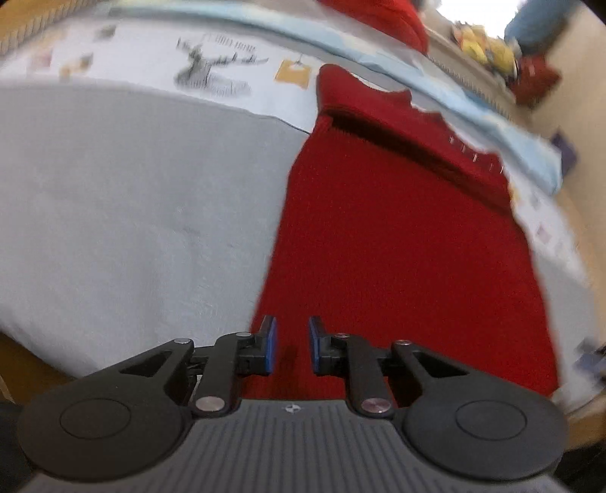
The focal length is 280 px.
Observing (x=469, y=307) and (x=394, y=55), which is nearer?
(x=469, y=307)

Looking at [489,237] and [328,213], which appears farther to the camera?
[489,237]

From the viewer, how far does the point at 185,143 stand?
28.0cm

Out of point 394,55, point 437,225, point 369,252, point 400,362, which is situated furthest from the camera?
point 394,55

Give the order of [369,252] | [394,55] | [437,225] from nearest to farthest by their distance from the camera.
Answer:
[369,252] < [437,225] < [394,55]

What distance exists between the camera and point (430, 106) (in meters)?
0.61

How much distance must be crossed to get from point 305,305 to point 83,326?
0.598ft

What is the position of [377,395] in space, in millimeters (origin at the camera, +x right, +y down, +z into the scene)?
(21, 36, 64)

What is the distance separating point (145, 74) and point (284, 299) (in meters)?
0.39

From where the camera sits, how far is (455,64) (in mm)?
1026

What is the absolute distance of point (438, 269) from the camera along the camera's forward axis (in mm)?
303

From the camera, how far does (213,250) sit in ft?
0.76

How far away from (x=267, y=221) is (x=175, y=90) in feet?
0.82

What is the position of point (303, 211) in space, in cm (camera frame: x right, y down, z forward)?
(0.8, -4.3, 28.1)

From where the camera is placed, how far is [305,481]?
38mm

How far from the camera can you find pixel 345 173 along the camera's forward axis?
32.6cm

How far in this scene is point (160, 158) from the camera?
0.853 ft

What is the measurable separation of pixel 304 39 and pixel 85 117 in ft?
1.84

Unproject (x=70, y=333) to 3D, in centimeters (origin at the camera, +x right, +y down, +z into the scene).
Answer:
(-17.2, 6.1, 15.7)

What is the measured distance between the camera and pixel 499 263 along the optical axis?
0.35 meters

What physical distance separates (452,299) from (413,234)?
9.0cm

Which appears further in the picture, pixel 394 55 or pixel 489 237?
pixel 394 55

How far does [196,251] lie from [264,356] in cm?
15.2
